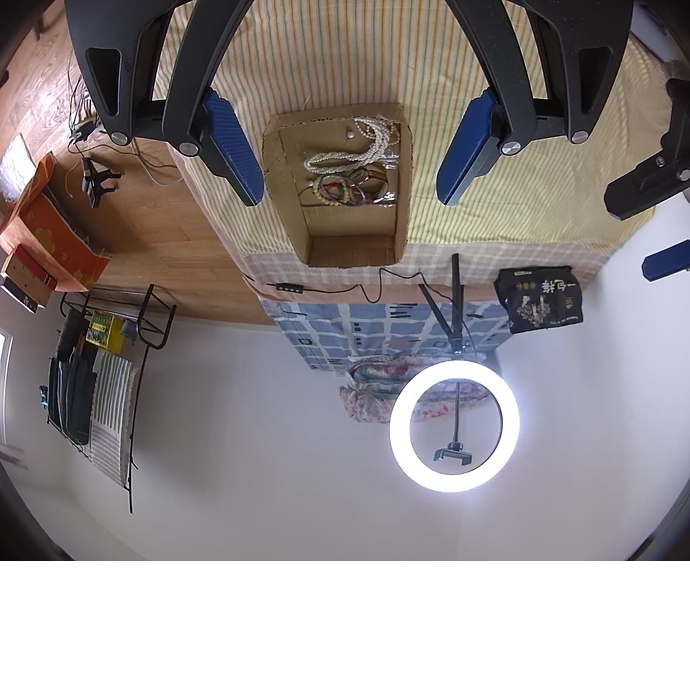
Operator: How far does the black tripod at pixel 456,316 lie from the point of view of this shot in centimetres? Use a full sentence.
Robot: The camera sees the black tripod at pixel 456,316 at a depth of 51.2 centimetres.
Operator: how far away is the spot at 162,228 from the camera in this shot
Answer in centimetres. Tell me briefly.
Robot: The spot at 162,228 is at a depth of 96.1 centimetres.
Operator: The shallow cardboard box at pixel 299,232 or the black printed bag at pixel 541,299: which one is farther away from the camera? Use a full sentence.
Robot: In this photo, of the shallow cardboard box at pixel 299,232 and the black printed bag at pixel 541,299, the more distant one is the black printed bag.
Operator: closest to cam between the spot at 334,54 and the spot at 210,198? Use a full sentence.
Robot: Of the spot at 334,54 and the spot at 210,198, nearest the camera position is the spot at 334,54.
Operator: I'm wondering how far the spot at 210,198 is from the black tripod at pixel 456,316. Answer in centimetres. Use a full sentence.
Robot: In the real scene, the black tripod at pixel 456,316 and the spot at 210,198 are separated by 51.9 centimetres, point to point.
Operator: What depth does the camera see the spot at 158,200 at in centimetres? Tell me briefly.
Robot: The depth at the spot at 158,200 is 81.9 centimetres.
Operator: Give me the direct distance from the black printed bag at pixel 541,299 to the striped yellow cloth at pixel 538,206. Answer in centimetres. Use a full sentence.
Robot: The straight-line distance between the black printed bag at pixel 541,299 and the striped yellow cloth at pixel 538,206 is 24.8 centimetres.
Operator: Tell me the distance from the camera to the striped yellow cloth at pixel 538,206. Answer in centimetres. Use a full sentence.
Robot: The striped yellow cloth at pixel 538,206 lies at roughly 37.6 centimetres from the camera.
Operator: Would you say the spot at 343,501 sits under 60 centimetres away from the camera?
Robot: no
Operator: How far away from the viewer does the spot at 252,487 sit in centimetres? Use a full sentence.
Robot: The z-distance from the camera to the spot at 252,487 is 121.8 centimetres.
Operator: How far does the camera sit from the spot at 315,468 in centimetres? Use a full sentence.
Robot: Relative to the camera, the spot at 315,468 sits at a depth of 131.9 centimetres.
